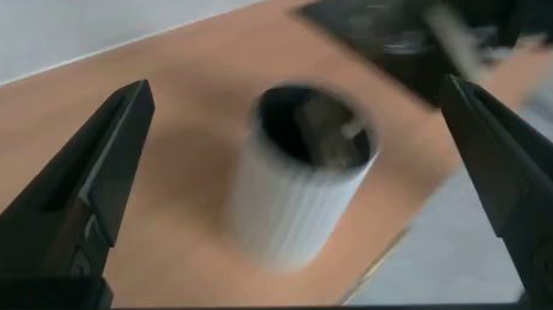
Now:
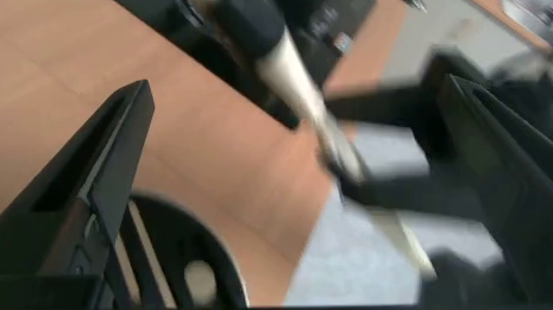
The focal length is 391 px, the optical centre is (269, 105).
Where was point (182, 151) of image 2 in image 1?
hidden
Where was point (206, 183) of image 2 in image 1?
hidden
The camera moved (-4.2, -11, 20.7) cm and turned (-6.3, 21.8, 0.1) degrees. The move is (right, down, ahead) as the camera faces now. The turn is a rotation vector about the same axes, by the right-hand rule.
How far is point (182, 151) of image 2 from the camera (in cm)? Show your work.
In image 1: hidden, so can't triangulate
Estimated depth ≈ 44.7 cm
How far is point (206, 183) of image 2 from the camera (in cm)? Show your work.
In image 1: hidden, so can't triangulate
Estimated depth ≈ 43.8 cm
